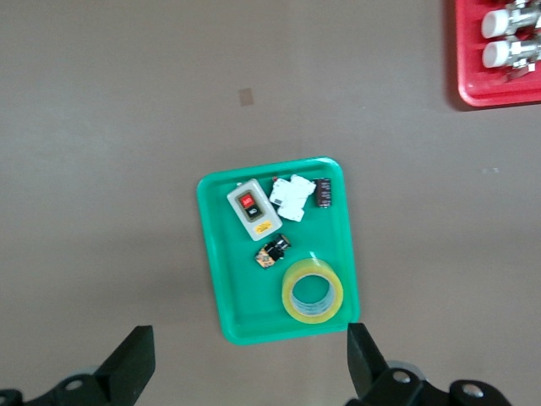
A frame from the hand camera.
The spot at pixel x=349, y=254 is 1.6 centimeters above the table.
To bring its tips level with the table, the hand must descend 45.5 centimeters.
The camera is 60.9 centimeters above the table.
